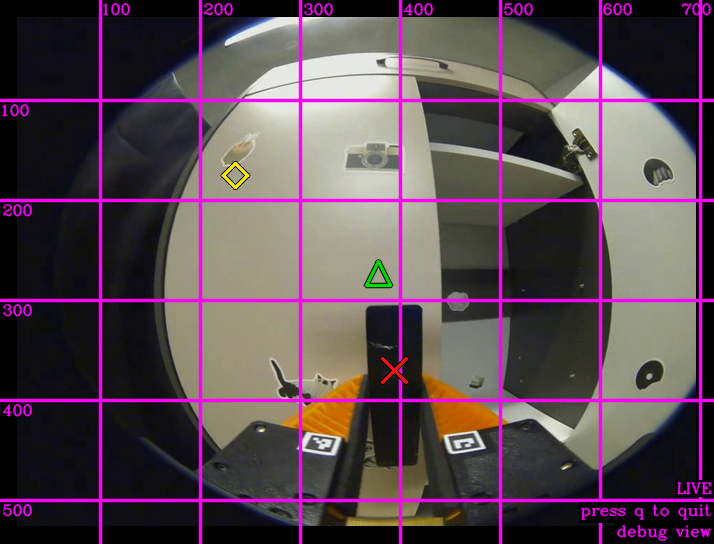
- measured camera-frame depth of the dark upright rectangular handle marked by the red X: 10.9 centimetres
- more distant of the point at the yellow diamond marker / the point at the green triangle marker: the point at the yellow diamond marker
